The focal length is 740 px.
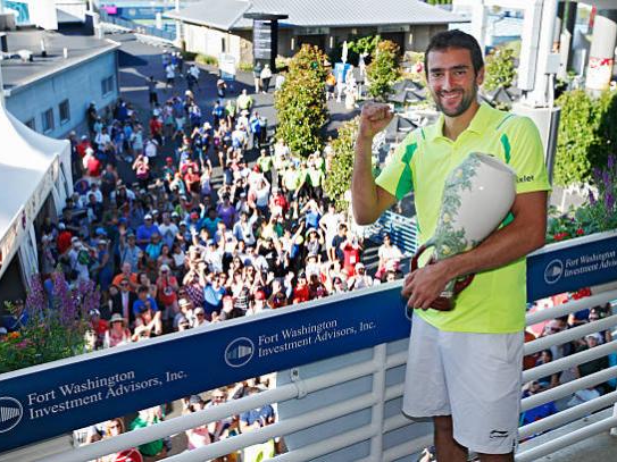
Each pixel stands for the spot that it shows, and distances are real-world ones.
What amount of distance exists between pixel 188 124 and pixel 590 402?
81.3ft

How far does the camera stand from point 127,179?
20.8 m

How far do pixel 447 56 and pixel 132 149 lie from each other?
21052 millimetres

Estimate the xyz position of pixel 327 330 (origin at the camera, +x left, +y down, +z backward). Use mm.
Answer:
(-75, 390, -2880)

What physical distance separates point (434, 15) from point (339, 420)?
48.4 m

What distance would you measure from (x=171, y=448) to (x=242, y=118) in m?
17.8

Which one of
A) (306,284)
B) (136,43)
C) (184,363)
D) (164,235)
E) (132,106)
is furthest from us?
(136,43)

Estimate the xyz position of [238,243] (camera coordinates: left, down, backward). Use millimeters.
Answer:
(1211, 215, -12728)

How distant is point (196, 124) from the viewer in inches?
1051

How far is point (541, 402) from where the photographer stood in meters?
3.64

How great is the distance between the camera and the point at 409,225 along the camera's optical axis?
611 inches

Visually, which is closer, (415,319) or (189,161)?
(415,319)

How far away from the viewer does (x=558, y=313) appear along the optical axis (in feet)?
11.6

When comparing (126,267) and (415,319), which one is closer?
(415,319)

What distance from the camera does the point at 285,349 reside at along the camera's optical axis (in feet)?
9.15

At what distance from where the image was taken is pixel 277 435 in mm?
2867

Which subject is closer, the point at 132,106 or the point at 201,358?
the point at 201,358

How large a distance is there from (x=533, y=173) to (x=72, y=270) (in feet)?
34.4

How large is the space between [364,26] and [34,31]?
21816mm

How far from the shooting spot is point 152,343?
97.2 inches

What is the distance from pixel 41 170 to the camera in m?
13.0

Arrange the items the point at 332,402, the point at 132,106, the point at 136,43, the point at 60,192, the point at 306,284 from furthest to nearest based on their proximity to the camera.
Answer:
the point at 136,43, the point at 132,106, the point at 60,192, the point at 306,284, the point at 332,402

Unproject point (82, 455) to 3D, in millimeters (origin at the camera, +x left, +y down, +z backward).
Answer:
(738, 735, -2424)
